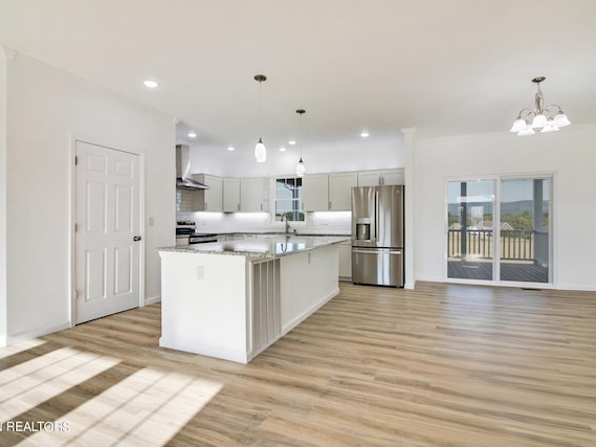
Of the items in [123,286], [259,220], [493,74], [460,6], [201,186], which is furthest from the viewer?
[259,220]

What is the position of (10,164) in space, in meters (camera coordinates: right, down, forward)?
(-2.71, -0.55, 3.08)

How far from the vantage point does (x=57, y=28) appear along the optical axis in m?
2.66

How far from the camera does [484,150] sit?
5.63m

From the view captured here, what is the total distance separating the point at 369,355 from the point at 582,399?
1481mm

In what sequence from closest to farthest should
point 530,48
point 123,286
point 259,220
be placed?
point 530,48 → point 123,286 → point 259,220

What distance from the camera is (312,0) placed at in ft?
7.32

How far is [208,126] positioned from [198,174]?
177 centimetres

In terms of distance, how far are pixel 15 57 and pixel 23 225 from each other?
1.59 metres

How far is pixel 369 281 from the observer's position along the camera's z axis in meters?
5.81

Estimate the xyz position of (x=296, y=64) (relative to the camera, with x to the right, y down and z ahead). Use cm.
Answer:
(-1, -160, 316)

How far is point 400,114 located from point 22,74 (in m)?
4.45

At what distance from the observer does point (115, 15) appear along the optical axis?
245 centimetres

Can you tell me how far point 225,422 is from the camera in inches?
74.7

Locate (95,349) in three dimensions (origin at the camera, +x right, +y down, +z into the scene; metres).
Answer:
(-1.87, 1.16, 2.99)

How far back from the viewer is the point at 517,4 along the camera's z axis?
2214 mm

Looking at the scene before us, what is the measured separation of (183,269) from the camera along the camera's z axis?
2.95 m

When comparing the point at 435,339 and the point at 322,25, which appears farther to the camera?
the point at 435,339

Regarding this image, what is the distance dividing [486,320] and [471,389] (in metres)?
1.79

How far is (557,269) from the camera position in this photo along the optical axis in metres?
5.22

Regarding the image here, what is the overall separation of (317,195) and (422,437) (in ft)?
17.5

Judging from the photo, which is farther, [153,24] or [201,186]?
[201,186]

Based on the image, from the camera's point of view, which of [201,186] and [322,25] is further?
[201,186]
